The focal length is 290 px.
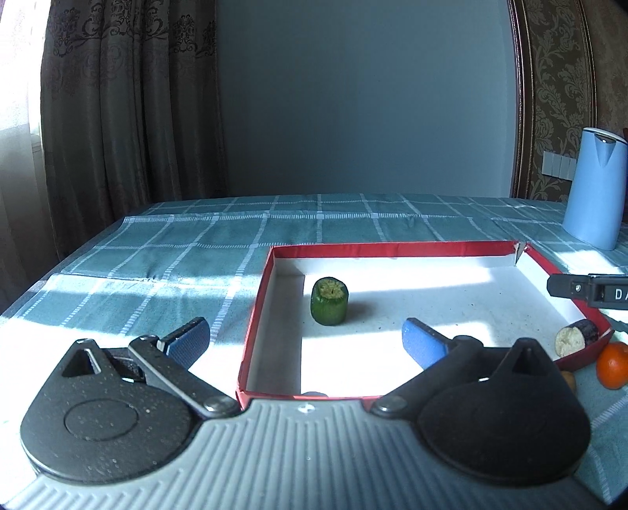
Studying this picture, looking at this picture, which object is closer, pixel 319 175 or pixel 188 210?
pixel 188 210

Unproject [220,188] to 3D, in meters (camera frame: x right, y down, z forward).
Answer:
(-0.396, -0.281, 1.295)

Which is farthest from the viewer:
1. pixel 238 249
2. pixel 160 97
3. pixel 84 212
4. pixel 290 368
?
pixel 160 97

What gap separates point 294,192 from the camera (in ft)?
4.09

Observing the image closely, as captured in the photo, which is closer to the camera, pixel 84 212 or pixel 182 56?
pixel 84 212

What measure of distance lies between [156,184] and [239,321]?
2.721ft

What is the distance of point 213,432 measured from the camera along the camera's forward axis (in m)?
0.05

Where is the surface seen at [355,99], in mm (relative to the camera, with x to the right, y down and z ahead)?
(188, -575, 1014)

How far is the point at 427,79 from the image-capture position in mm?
896

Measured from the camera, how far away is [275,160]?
1.21m

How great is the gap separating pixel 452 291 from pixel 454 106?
94.6 cm

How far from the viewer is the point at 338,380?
0.611 ft

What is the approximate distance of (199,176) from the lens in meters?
1.12

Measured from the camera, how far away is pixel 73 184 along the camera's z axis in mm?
627

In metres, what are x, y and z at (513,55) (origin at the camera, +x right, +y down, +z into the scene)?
(0.747, -0.698, 0.674)

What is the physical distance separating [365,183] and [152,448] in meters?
1.18

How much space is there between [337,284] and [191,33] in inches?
47.33

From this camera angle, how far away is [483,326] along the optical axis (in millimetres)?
224

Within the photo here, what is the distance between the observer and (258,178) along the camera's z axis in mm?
1261

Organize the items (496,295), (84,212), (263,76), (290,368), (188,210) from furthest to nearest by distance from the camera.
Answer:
(263,76), (84,212), (188,210), (496,295), (290,368)

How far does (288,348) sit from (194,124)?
109.4 centimetres

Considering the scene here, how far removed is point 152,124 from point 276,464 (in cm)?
101.6
